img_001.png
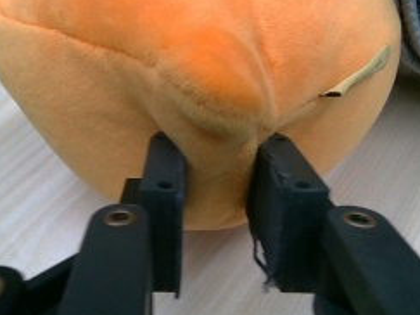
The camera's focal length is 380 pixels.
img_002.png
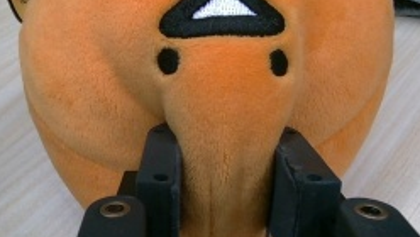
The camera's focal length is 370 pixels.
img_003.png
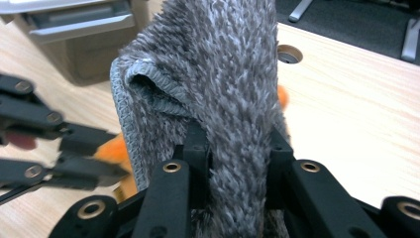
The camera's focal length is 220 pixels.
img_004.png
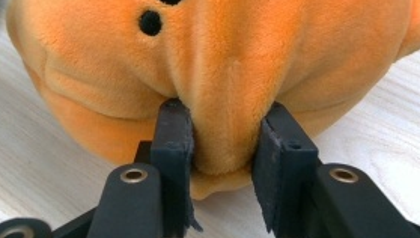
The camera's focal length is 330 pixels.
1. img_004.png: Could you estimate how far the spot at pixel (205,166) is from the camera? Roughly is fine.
The spot at pixel (205,166) appears at a camera distance of 9 cm.
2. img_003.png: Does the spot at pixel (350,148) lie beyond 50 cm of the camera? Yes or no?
No
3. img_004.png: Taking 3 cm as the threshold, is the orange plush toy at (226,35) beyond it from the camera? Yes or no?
Yes
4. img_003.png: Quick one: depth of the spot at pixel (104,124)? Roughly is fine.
The distance between the lens and the spot at pixel (104,124) is 27 cm.
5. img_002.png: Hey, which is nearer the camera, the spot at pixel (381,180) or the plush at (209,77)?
Between the spot at pixel (381,180) and the plush at (209,77), the lens is nearest to the plush at (209,77).
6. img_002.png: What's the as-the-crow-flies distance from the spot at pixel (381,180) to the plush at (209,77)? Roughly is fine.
The 3D distance between the spot at pixel (381,180) and the plush at (209,77) comes to 12 cm.
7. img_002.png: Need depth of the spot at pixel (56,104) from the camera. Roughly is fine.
Seen from the camera, the spot at pixel (56,104) lies at a depth of 9 cm.
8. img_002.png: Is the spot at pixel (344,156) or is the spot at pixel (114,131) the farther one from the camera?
Given the spot at pixel (344,156) and the spot at pixel (114,131), the farther one from the lens is the spot at pixel (344,156).
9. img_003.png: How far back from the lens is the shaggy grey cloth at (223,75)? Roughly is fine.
Relative to the camera, the shaggy grey cloth at (223,75) sits at a depth of 7 cm.
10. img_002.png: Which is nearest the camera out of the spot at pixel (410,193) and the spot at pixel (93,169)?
Of the spot at pixel (410,193) and the spot at pixel (93,169), the one in front from the camera's view is the spot at pixel (93,169).
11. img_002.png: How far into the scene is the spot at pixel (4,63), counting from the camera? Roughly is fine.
The z-distance from the camera to the spot at pixel (4,63) is 21 cm.
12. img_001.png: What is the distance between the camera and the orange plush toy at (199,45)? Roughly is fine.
The orange plush toy at (199,45) sits 8 cm from the camera.
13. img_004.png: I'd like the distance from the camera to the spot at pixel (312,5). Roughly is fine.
The estimated depth of the spot at pixel (312,5) from the camera is 8 cm.
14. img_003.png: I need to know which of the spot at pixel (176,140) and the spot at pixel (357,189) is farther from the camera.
Comparing the spot at pixel (176,140) with the spot at pixel (357,189), the object at greater depth is the spot at pixel (357,189).
